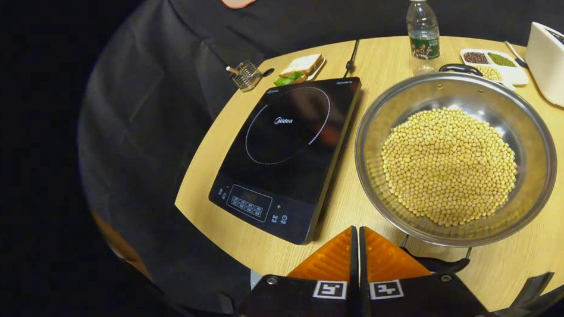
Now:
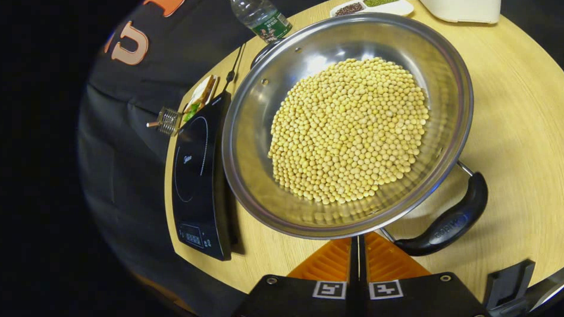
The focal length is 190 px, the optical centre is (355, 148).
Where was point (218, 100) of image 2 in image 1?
[346, 82]
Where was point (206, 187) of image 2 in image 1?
[313, 161]
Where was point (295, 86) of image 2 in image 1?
[452, 110]
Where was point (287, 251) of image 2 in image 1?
hidden
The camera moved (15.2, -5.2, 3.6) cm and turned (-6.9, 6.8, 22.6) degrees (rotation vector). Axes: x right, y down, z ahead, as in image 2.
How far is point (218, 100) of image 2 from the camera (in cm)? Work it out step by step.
Same point in image 1: (346, 82)
Lens distortion: too large to triangulate
Estimated depth ~ 29.0 cm
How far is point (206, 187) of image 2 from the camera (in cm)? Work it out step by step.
Same point in image 1: (313, 161)
Lens distortion: too large to triangulate
Estimated depth ~ 22.7 cm
